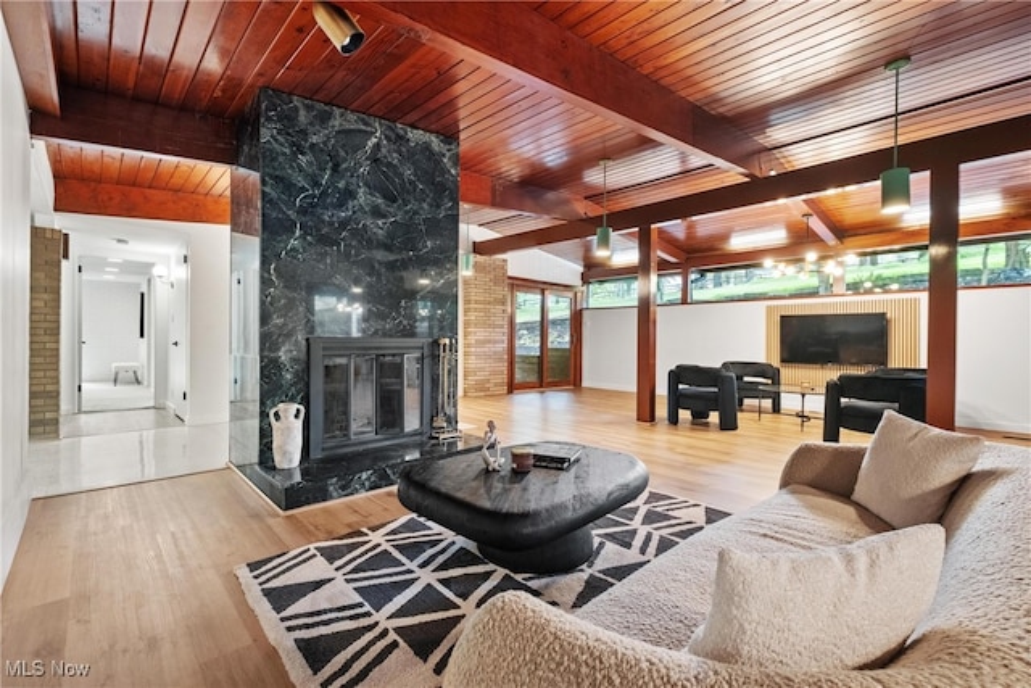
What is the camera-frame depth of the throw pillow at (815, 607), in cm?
75.7
